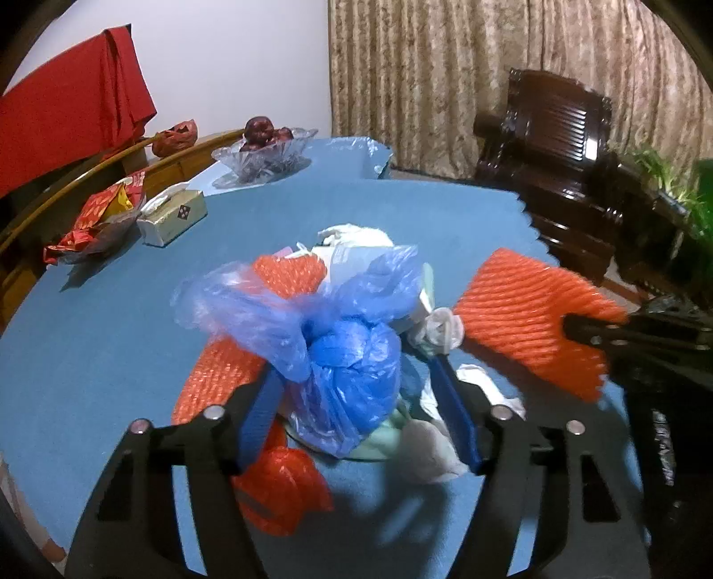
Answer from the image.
Query: Where in the image do you see the knotted blue plastic bag, and how far from the camera (in inches)?
Result: (348,361), 4.8 inches
Query: Can the camera see the red plastic bag right now? Yes or no?
Result: yes
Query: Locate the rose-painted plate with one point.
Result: I can't find the rose-painted plate in this picture.
Query: What depth does the camera see the surface at (297,485) at in inches? Reply in plain English.
Result: About 4.1 inches.
